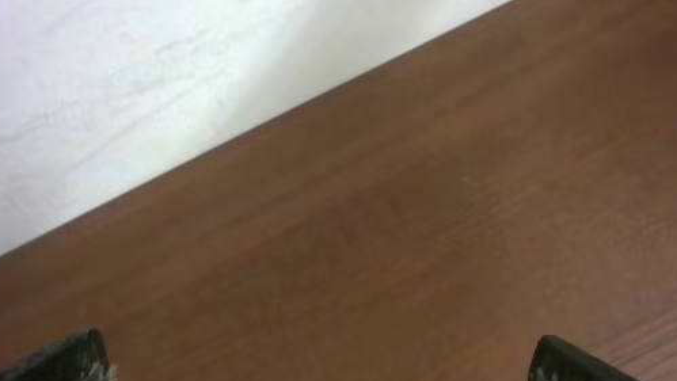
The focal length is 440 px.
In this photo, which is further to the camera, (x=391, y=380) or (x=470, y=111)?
(x=470, y=111)

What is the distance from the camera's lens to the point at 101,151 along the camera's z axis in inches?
18.27

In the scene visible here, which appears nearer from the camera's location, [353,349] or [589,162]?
[353,349]

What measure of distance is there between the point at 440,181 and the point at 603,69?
0.770 feet

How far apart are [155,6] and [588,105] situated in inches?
17.57

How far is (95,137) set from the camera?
1.476 feet

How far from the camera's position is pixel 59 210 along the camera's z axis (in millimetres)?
494

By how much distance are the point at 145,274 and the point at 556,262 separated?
0.404 metres

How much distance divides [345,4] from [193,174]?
10.13 inches

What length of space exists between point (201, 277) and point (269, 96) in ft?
0.719

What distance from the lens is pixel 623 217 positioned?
40.9 centimetres

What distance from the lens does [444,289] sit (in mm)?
400

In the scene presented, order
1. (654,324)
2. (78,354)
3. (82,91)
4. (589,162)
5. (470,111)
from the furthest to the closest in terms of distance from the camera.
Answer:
(470,111) > (589,162) > (82,91) > (654,324) > (78,354)

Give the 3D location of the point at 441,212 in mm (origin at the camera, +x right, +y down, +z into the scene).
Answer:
(102, 22, 441)

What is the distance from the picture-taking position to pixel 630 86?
1.597ft

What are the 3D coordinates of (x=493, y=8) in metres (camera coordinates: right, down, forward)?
(0.202, -0.238, 0.585)

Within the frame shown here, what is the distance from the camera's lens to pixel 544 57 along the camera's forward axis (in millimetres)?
528

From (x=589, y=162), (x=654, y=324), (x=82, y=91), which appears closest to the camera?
(x=654, y=324)

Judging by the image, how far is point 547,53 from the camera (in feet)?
1.738

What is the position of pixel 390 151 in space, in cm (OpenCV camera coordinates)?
(5.7, -4.3, 49.1)

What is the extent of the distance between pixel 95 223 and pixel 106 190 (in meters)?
0.040

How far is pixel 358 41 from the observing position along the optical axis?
51.8 cm

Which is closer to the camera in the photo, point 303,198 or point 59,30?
point 59,30
